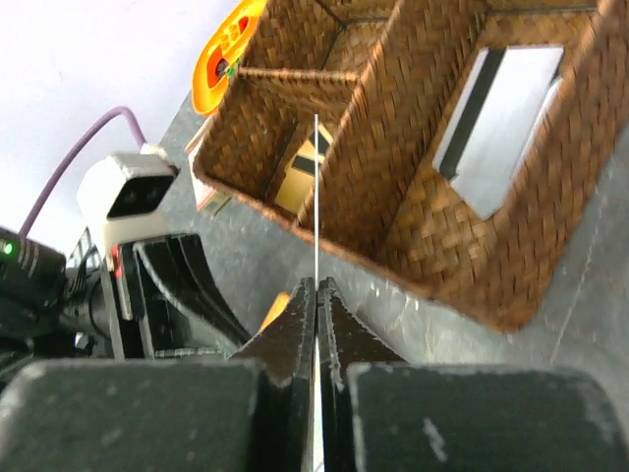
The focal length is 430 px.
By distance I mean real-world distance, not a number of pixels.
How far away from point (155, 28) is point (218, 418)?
689mm

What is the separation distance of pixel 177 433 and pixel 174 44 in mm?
698

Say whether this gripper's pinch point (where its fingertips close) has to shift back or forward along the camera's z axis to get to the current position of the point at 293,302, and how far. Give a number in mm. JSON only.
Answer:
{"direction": "back", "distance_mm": 34}

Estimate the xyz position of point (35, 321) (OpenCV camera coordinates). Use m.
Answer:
(-0.207, 0.063, 0.317)

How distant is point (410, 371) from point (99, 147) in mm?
731

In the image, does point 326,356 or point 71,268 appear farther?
point 71,268

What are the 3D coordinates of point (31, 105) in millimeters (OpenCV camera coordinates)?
(-390, -180, 589)

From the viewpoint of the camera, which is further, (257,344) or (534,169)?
(534,169)

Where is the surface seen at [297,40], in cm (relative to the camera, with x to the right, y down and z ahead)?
(-1.5, -17.0, 36.9)

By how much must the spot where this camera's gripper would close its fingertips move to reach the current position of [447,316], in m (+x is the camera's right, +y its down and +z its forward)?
(0.077, 0.029, 0.097)

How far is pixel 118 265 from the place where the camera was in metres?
0.278

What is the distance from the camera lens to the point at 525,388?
0.032 metres

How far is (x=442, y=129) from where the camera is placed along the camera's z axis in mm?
283

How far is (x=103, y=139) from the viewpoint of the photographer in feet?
2.158

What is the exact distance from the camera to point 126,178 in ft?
0.880

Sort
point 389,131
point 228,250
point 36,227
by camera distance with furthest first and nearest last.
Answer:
point 36,227, point 228,250, point 389,131

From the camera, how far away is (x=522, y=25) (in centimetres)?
26.4

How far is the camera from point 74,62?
58.3cm

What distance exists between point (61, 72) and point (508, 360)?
2.119 ft

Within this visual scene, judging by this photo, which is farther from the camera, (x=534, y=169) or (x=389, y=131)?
(x=389, y=131)

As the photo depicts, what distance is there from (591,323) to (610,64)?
11.5 centimetres

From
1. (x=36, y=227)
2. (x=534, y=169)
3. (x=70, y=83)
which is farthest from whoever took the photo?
(x=36, y=227)

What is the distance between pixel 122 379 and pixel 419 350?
0.783 feet

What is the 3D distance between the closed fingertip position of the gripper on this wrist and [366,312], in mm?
145

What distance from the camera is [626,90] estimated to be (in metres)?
0.194

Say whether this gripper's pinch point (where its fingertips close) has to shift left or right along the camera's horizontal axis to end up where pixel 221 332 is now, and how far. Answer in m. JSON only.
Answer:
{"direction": "left", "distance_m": 0.061}

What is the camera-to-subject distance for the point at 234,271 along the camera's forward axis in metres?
0.403
